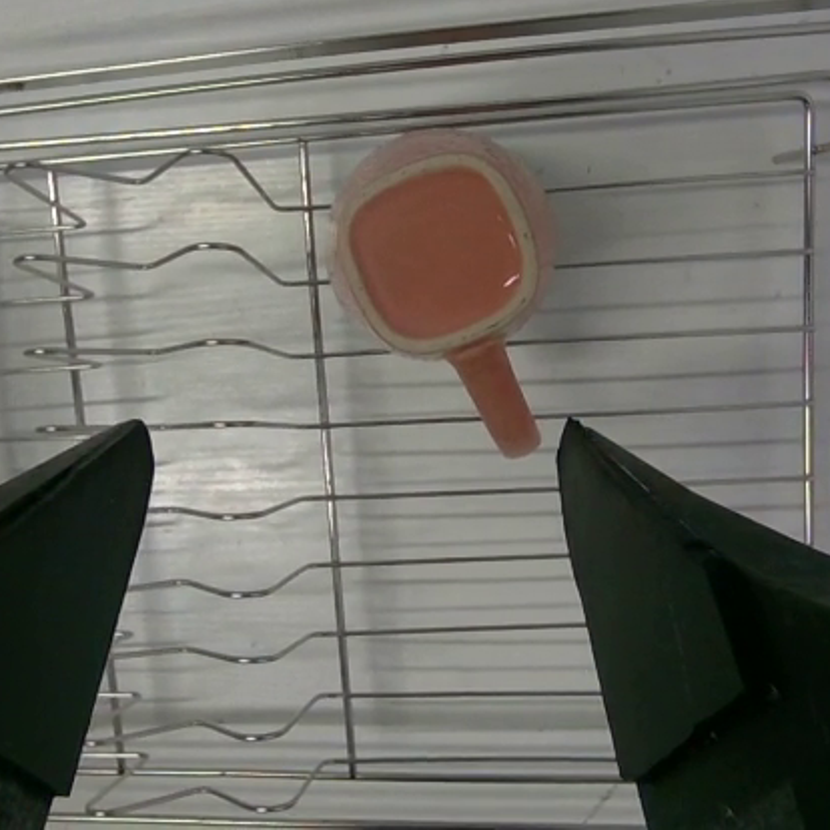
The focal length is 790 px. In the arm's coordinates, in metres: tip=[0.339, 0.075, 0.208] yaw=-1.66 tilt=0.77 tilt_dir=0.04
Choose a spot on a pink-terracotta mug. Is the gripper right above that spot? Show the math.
Pink-terracotta mug: pixel (446, 237)
Where the gripper would land: (429, 335)
Offset right in the picture: about 0.015 m
Offset up in the picture: about 0.039 m
Picture right, in the arm's axes = (cos(yaw), sin(yaw)) = (cos(-1.66), sin(-1.66)) = (-0.089, -0.996)
Picture up, in the arm's axes = (-sin(yaw), cos(yaw)) = (0.996, -0.089)
Move = offset right * picture right + offset up * picture up = 0.015 * (-0.089, -0.996) + 0.039 * (0.996, -0.089) = (0.038, -0.018) m
Target = tip + move = (0.339, 0.075) + (0.038, -0.018) = (0.377, 0.057) m
Length of the move = sqrt(0.038^2 + (-0.018)^2) = 0.042 m
Lined up (within 0.02 m)? 0.042 >= 0.02, so no
